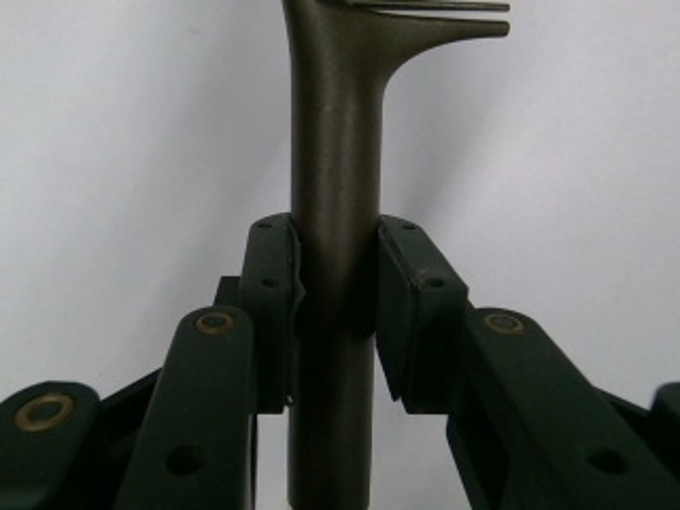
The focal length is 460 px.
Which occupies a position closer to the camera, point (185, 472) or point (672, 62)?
point (185, 472)

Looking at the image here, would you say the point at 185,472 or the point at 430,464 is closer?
the point at 185,472

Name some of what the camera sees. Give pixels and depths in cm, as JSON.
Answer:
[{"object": "handle", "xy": [334, 139], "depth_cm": 8.3}]

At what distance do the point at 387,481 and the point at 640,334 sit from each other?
0.10 meters

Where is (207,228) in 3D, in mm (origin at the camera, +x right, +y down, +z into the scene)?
(-48, -10, 163)

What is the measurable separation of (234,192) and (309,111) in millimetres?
87

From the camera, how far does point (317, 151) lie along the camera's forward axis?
83 millimetres

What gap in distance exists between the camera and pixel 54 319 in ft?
0.54

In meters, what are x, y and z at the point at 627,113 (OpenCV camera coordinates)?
(0.098, -0.048, 0.166)

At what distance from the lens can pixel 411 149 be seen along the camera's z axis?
6.46 inches

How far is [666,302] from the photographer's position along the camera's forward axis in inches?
6.66

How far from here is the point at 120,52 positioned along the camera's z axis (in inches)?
6.30

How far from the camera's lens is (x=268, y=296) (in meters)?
0.07

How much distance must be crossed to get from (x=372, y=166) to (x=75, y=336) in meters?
0.14

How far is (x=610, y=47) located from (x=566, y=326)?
0.10m

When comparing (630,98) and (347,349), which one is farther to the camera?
(630,98)

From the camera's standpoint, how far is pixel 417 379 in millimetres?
77

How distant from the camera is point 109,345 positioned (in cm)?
16.4
